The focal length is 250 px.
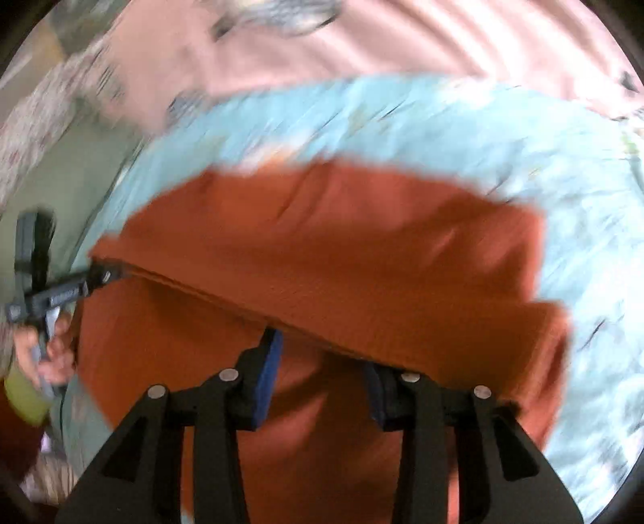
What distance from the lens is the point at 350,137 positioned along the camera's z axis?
225mm

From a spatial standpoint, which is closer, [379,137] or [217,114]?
[379,137]

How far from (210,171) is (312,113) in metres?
0.140

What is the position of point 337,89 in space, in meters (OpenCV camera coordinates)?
(0.023, -0.218, 0.250)

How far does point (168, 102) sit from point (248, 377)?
535mm

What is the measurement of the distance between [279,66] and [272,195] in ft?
0.729

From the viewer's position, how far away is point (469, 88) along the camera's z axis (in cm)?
17.9

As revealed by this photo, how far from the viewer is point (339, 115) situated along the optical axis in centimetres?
24.1

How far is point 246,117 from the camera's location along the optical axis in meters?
0.299

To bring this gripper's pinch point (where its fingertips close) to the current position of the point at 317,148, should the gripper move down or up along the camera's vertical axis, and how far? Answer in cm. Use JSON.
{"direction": "up", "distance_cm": 15.7}

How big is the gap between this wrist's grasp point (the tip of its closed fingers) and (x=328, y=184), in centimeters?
11.1

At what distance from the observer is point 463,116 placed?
18.0 centimetres

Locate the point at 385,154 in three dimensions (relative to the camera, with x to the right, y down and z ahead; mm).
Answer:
(58, -97, 196)

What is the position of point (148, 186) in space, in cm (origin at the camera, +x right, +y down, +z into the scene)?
(-29.8, -13.9, 34.2)

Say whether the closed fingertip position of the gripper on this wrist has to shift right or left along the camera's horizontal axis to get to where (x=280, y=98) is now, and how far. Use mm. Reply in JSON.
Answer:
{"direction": "left", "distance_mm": 55}

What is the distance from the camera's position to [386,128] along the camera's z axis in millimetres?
212

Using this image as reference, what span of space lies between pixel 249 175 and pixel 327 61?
7.29 inches

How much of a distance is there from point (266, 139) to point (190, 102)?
0.256 meters

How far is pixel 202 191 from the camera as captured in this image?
0.247 metres

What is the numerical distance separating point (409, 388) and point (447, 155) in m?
0.179

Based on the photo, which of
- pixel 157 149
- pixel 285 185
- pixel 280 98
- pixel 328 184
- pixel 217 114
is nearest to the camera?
pixel 328 184

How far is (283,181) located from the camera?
20.6 cm

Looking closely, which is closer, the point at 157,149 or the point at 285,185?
the point at 285,185

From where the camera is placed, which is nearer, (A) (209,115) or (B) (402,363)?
(B) (402,363)

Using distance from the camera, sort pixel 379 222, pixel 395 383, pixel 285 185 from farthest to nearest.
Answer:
pixel 285 185 > pixel 379 222 > pixel 395 383

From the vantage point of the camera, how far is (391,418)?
66 millimetres

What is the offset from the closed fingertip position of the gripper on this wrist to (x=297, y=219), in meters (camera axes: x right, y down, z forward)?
(-0.017, -0.071, 0.053)
